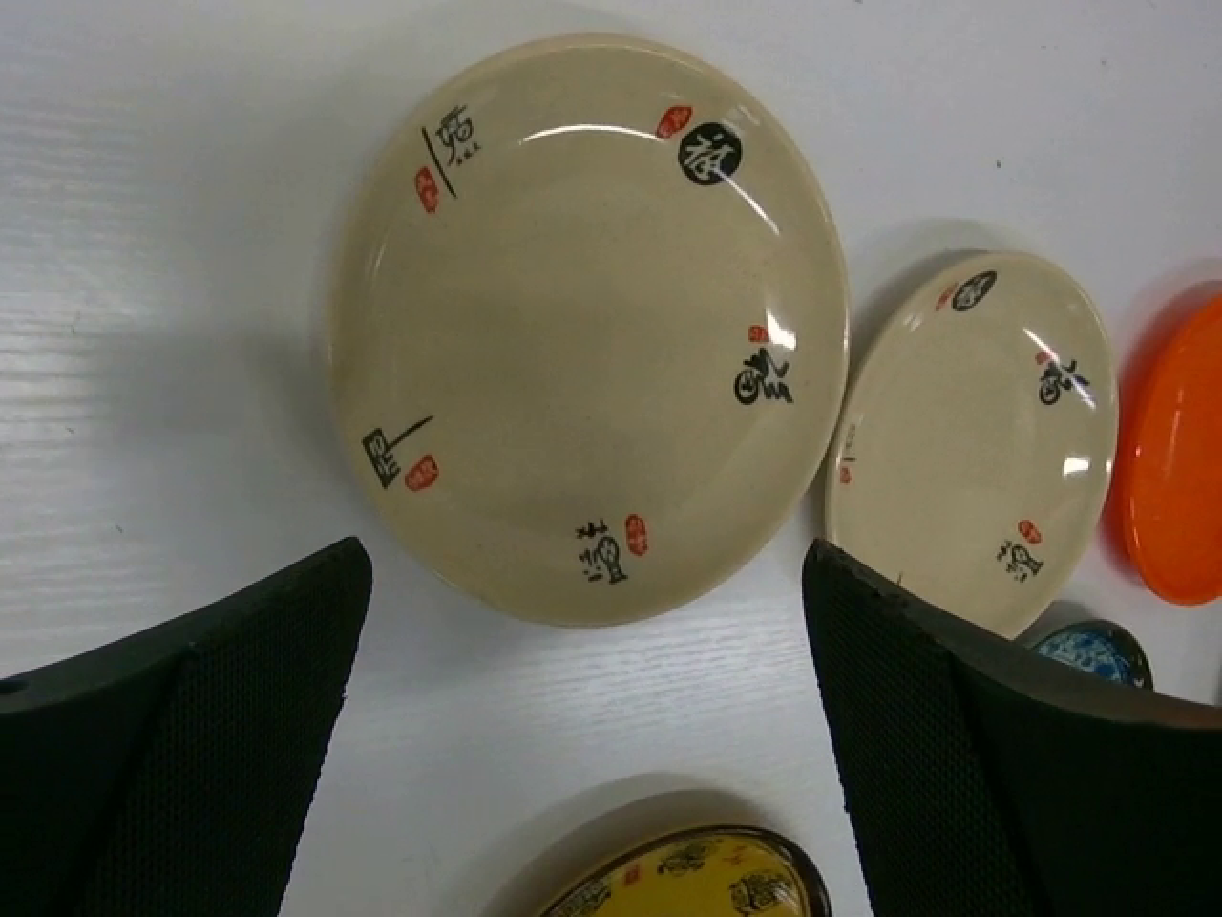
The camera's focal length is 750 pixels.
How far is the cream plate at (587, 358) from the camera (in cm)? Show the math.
Physical size ≈ 15.0 cm
Opposite edges: (588, 37), (588, 623)
Size in pixels = 623 − 37 = 586 px
Distance = focal length × physical size / size in pixels = 750 × 15.0 / 586 = 19.2 cm
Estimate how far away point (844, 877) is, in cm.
30.2
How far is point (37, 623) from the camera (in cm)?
16.3
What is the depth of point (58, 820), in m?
0.066
